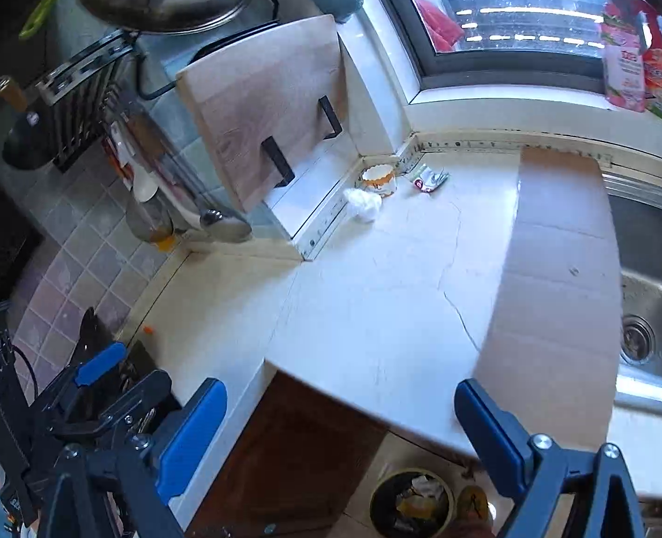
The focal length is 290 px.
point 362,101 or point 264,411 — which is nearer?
point 264,411

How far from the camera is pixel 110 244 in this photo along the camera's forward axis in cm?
60.1

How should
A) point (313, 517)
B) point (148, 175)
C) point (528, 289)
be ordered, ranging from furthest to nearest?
point (313, 517), point (148, 175), point (528, 289)

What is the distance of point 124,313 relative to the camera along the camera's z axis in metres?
0.649

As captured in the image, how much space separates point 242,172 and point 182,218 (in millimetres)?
254

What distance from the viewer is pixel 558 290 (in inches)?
9.38

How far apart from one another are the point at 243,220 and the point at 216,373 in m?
0.267

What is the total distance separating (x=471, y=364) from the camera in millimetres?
247

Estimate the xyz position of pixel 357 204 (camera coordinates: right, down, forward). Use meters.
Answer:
(0.042, -0.102, 0.444)

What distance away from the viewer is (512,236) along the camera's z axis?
314mm

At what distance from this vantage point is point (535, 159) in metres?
0.385

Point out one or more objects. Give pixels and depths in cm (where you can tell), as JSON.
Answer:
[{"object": "wrapper", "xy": [428, 179], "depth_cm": 47.6}, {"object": "wooden cutting board", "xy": [265, 104], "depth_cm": 31.4}, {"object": "tissue", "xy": [363, 203], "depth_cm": 45.1}, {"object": "steel sink", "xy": [657, 277]}, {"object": "cup", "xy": [378, 179], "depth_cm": 47.7}]

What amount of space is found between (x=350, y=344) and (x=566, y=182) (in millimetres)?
423

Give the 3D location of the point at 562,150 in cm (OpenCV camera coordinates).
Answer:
(42.7, -23.8, 36.7)

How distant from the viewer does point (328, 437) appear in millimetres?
583

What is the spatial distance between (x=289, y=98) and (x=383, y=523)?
0.982 m

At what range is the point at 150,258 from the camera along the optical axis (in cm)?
70.1

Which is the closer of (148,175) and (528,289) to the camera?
(528,289)
